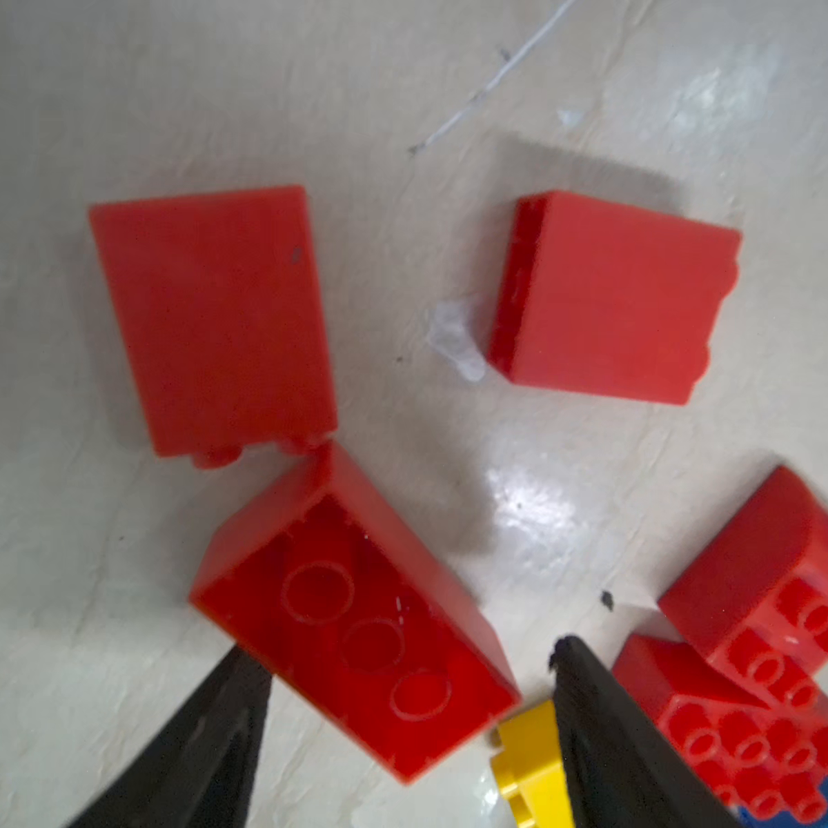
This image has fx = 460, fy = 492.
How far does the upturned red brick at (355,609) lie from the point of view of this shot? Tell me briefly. 87 mm, roughly.
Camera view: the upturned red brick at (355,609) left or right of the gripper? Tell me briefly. Left for the upturned red brick at (355,609).
